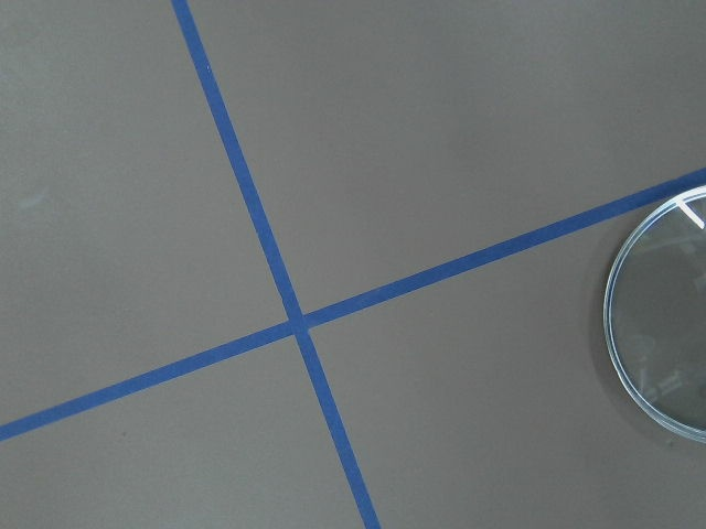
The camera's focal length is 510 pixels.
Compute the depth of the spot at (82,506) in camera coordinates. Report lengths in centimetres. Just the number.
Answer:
36
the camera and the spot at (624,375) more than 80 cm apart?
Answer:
No.
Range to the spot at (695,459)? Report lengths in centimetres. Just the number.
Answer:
35
